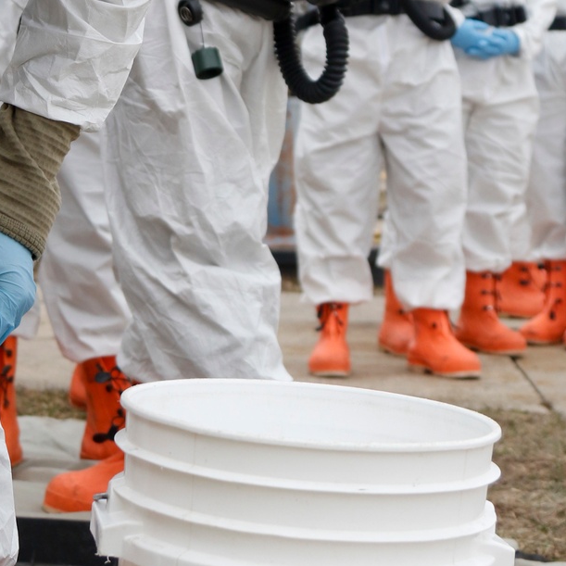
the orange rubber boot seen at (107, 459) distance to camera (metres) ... 3.70
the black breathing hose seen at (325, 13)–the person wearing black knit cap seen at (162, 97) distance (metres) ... 0.50
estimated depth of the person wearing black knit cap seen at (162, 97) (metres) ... 3.37
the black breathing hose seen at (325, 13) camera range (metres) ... 3.75
